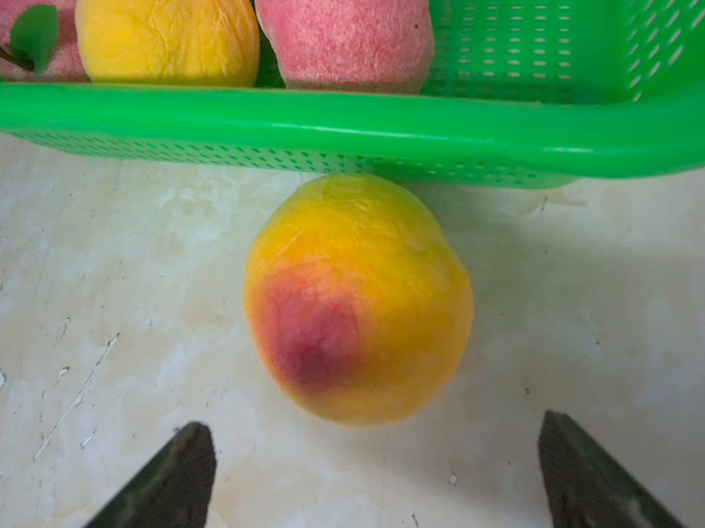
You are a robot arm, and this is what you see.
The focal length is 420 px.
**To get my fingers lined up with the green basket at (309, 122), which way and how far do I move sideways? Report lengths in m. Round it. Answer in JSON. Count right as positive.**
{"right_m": -0.02}

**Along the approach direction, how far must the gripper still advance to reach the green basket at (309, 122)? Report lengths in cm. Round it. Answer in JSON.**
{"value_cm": 4}

